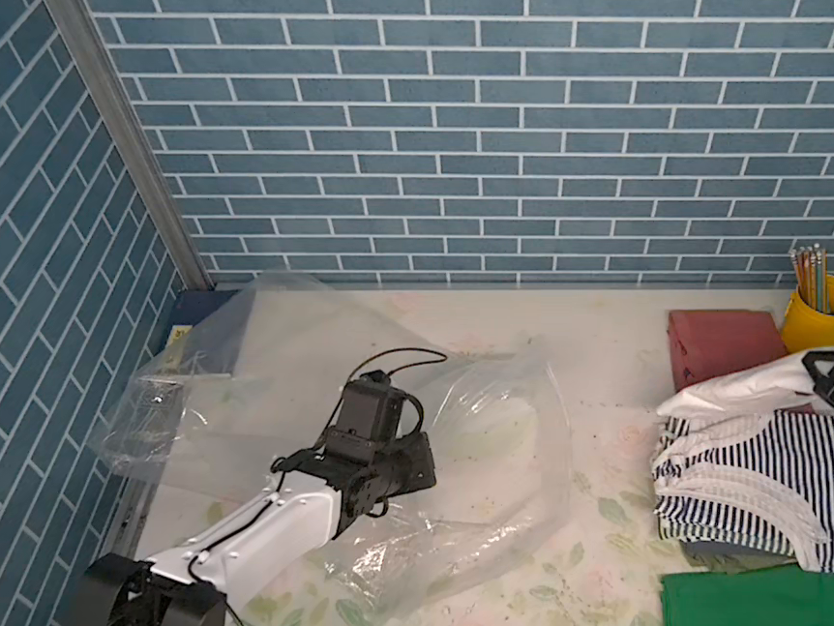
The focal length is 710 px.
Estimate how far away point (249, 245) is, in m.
1.200
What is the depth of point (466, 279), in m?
1.261
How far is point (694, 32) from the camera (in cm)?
92.3
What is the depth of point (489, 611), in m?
0.881
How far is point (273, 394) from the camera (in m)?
1.094
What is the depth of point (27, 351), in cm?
82.0
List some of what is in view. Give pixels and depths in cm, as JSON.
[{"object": "coloured pencils bundle", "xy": [810, 261], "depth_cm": 104.3}]
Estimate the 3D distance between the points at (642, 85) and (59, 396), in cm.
85.5
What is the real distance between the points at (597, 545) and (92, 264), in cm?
77.5
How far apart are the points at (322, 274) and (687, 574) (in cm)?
75.9
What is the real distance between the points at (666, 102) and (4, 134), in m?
0.821
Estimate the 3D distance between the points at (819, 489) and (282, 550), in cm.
66.7
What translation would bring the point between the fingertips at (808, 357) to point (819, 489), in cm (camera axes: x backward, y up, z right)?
-11.5, -16.8, 6.1
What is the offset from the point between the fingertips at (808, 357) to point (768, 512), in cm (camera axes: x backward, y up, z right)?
-10.0, -19.5, -0.8
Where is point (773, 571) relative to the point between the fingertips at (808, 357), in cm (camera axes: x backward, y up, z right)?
-9.4, -26.7, -0.5
